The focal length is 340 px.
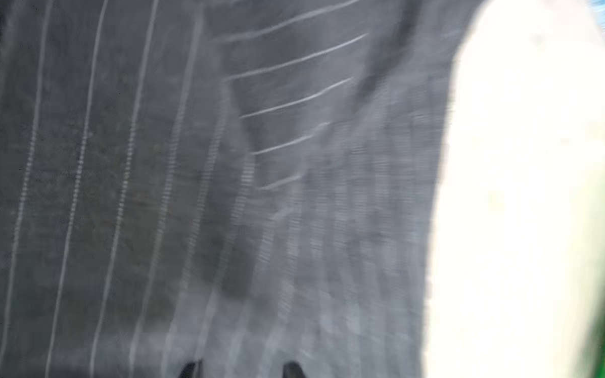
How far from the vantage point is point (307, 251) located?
15.2 centimetres

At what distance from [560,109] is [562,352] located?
22.0cm

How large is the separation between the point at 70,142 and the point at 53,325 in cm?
5.6

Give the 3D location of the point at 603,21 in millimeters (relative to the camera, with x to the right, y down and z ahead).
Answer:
(252, -134, 343)

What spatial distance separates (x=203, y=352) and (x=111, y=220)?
64 millimetres

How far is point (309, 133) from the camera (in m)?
0.142

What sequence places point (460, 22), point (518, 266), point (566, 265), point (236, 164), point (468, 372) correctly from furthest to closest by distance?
point (566, 265)
point (518, 266)
point (468, 372)
point (460, 22)
point (236, 164)

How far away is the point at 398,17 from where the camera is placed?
169 millimetres

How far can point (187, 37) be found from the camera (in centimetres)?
10.9

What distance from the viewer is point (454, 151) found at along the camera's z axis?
0.726 feet

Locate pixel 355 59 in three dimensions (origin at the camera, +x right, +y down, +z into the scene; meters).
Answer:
(0.021, -0.052, 0.151)

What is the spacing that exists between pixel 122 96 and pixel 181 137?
22 millimetres

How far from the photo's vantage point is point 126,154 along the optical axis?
0.103 metres

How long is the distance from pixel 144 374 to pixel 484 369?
0.259 m

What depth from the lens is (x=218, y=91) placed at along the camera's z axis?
118 mm

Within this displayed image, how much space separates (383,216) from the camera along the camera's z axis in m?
0.183

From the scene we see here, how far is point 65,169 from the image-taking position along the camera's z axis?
3.64 inches

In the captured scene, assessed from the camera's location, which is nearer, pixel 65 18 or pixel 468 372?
pixel 65 18

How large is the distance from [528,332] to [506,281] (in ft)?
0.231

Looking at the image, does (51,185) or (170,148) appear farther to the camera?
(170,148)

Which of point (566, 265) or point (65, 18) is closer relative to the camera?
point (65, 18)

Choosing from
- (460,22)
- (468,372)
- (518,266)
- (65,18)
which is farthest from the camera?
(518,266)

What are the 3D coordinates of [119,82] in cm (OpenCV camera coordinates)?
(-5.8, -3.2, 9.9)
